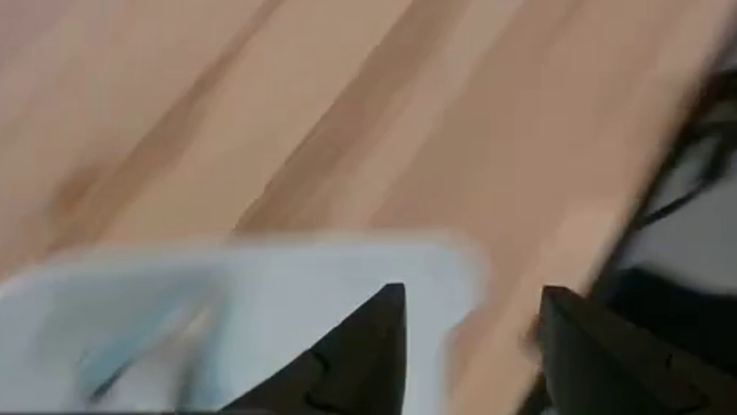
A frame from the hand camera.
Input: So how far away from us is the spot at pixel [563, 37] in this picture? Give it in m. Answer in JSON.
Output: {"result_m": 0.279}
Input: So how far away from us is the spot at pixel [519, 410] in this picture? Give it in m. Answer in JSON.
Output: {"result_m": 0.284}
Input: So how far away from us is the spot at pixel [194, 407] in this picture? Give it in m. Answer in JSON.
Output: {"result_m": 0.218}
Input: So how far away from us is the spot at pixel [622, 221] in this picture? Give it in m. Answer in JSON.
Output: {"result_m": 0.306}
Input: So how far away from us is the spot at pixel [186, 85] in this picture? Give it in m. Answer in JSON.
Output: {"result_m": 0.209}
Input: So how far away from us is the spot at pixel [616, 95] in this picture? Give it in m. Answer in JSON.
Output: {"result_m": 0.298}
